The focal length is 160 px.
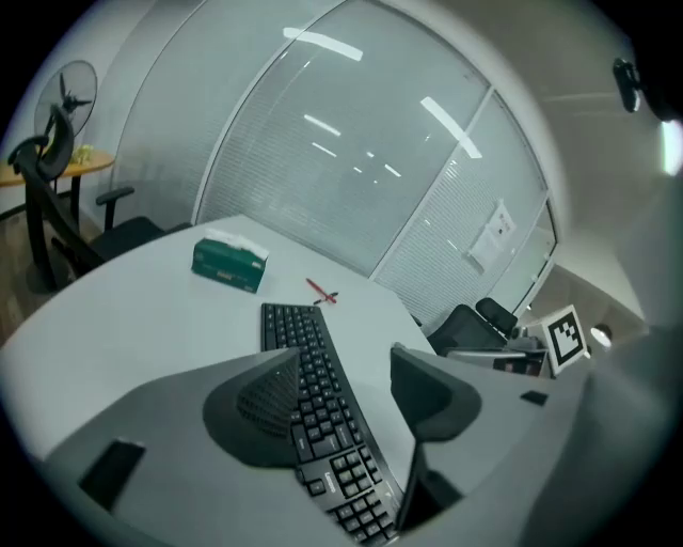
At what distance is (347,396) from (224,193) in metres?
0.976

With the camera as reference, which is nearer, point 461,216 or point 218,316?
point 218,316

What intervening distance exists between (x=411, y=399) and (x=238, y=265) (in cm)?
35.5

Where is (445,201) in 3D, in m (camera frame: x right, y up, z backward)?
(0.585, 0.402, -0.779)

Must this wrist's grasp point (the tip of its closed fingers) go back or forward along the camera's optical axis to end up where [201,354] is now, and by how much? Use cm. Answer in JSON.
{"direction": "forward", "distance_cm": 6.7}

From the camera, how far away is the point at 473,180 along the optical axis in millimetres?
728

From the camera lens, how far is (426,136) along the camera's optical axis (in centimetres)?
62.8

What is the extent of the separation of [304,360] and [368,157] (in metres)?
0.843

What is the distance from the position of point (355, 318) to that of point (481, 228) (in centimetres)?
106.2

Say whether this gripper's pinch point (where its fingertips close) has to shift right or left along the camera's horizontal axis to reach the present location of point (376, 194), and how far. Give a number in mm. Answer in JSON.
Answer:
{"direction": "right", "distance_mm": 162}

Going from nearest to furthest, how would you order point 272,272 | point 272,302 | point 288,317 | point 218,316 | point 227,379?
point 227,379 < point 218,316 < point 288,317 < point 272,302 < point 272,272

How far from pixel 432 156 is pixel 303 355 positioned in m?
1.020

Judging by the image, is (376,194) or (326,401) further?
(376,194)

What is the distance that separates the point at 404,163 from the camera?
2.270ft

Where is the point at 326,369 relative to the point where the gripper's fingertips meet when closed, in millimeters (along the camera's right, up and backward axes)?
(-36, -115, -143)

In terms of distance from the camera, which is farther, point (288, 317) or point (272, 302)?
point (272, 302)

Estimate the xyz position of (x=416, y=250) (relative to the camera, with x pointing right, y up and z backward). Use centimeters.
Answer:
(43.6, 12.7, -89.2)

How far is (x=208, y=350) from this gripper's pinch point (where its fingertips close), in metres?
0.236

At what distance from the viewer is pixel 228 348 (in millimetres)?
213

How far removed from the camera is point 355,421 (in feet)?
0.612

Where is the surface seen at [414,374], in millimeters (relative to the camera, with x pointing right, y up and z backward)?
(32, -46, -62)

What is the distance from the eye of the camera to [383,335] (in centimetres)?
48.9

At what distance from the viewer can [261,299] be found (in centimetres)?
35.0

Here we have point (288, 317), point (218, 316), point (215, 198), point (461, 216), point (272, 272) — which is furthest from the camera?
point (461, 216)

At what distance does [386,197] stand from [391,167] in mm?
153

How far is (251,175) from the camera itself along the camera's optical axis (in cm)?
66.1

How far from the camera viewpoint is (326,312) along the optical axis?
444 millimetres
